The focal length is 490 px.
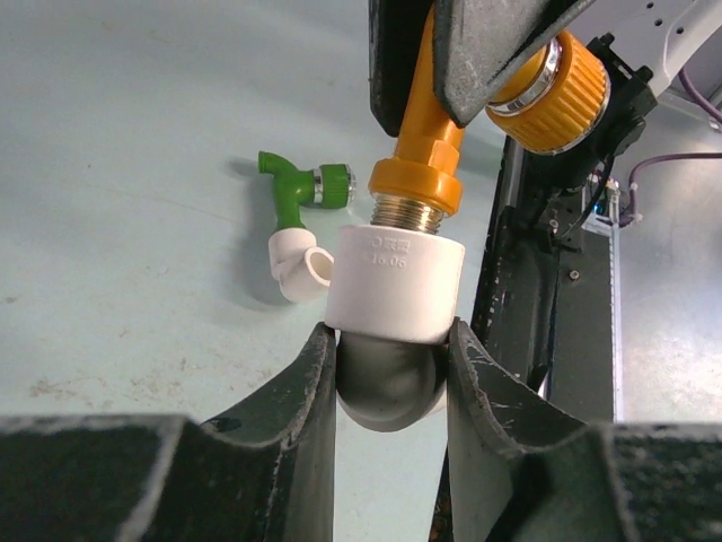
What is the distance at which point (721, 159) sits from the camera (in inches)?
24.57

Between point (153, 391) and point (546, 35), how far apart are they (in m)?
0.313

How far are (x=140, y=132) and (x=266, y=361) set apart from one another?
0.812 feet

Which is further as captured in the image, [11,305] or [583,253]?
[583,253]

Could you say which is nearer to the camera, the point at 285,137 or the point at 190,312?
the point at 190,312

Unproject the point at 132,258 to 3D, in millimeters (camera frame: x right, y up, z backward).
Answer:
(-173, 10, -385)

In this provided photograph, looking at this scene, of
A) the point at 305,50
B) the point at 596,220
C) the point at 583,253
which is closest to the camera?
the point at 583,253

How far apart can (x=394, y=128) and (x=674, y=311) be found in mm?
443

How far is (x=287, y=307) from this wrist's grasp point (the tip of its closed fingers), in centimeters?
24.7

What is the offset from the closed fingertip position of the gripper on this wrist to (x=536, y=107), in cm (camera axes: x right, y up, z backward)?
(4.7, 7.2, -0.7)

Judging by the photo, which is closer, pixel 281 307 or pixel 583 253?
pixel 281 307

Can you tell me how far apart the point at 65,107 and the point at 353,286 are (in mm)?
440

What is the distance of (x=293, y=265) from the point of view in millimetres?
357

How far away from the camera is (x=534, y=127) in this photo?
163 mm

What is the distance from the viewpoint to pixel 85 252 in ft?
1.248

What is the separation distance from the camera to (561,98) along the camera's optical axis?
0.153m

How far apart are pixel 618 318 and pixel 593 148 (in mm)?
162

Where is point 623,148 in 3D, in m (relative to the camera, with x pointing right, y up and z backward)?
(0.245, 0.115, -0.431)

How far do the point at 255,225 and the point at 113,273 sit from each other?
0.368 feet

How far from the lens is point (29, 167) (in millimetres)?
412

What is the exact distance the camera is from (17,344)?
1.102 ft

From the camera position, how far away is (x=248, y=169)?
0.453m

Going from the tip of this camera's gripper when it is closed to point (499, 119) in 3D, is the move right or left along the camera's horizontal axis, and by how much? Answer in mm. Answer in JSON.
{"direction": "right", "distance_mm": 37}

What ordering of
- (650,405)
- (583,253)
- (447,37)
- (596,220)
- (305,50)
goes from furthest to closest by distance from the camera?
1. (305,50)
2. (596,220)
3. (583,253)
4. (650,405)
5. (447,37)

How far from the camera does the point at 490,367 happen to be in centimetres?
9.8

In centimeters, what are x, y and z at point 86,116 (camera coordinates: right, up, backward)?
(-24.2, 13.7, -45.2)

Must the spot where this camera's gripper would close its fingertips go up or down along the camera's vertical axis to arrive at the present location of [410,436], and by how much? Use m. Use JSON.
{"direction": "down", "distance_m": 0.101}
